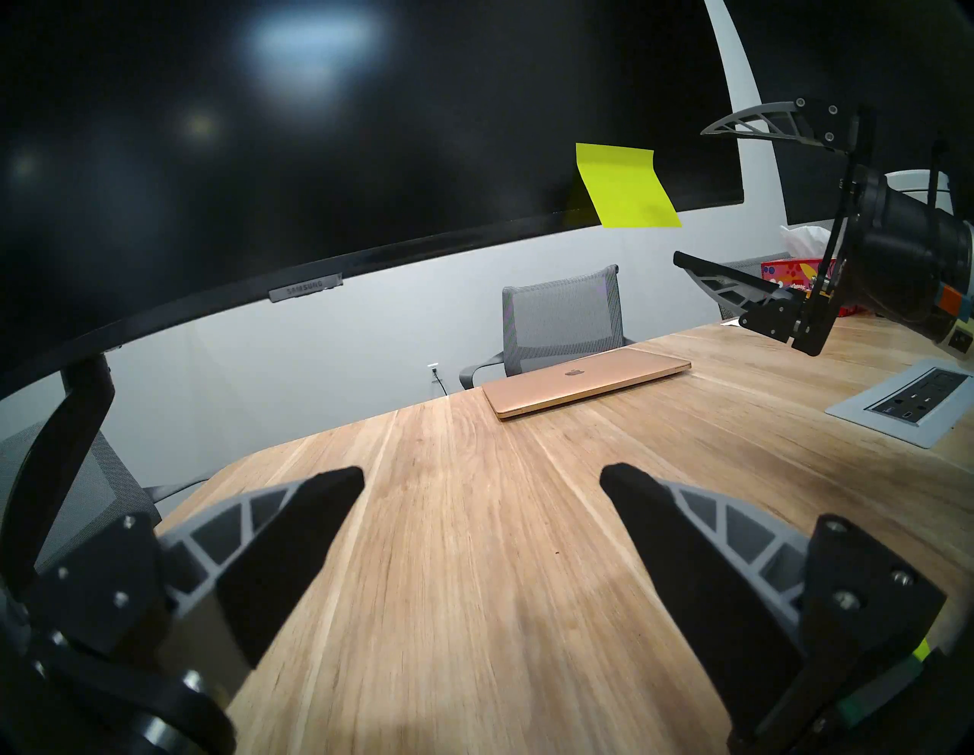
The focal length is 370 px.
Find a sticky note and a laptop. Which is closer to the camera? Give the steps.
Sticky note: pixel (620, 179), depth ≈ 27.7 cm
Laptop: pixel (600, 373), depth ≈ 59.2 cm
Comparison: 27.7 < 59.2
Closer: sticky note
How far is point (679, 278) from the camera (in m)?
2.638
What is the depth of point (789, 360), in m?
0.489
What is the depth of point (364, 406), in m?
2.469
